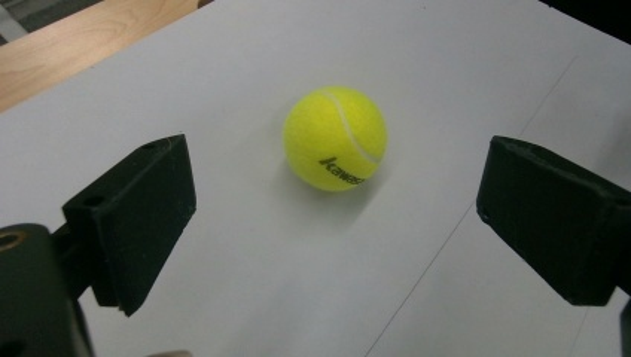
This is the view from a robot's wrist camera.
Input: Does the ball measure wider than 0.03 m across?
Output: yes
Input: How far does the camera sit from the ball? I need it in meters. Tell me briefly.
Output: Roughly 0.179 m.
